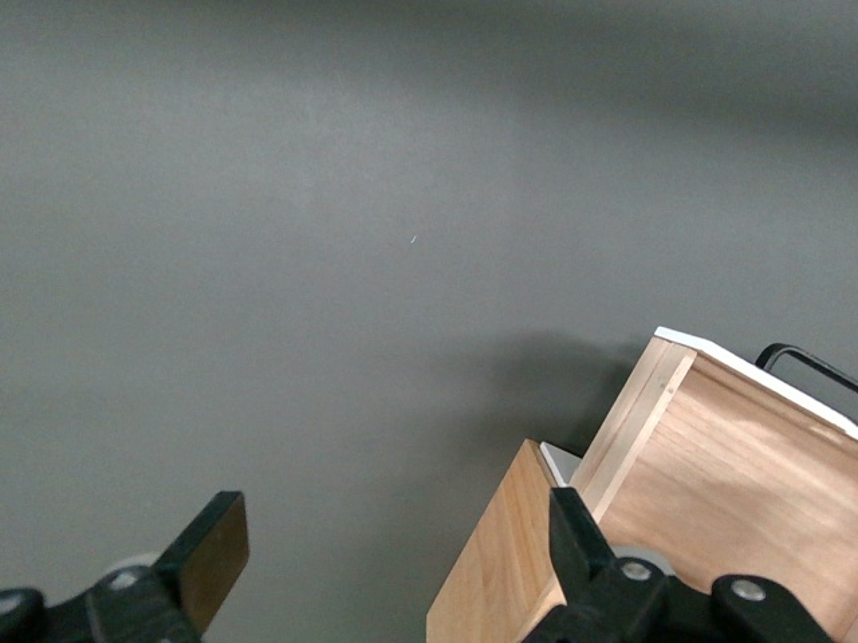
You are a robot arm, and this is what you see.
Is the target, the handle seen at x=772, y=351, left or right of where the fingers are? Going by the photo, right.
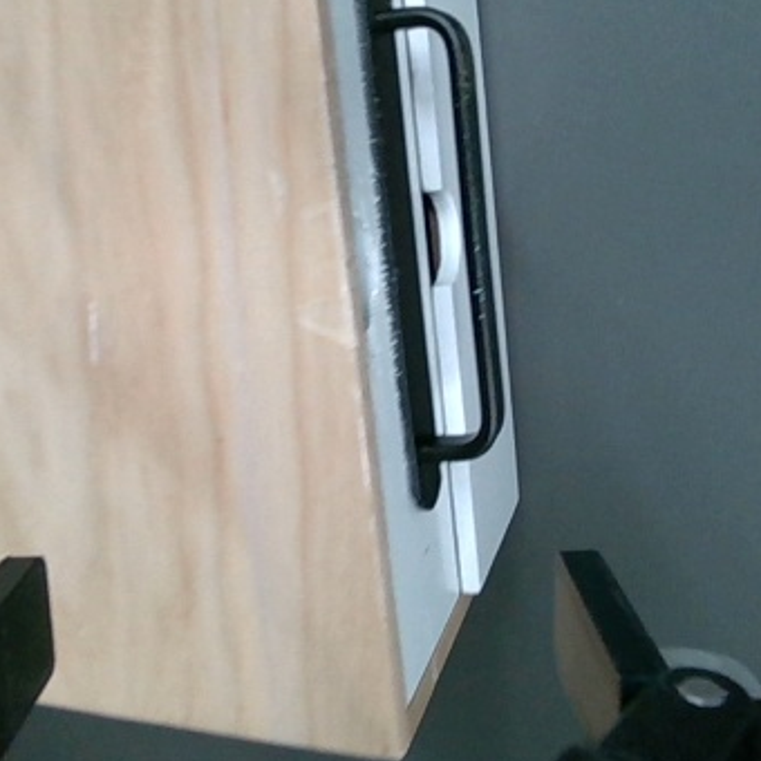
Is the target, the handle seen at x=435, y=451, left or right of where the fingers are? Going by the photo, right.
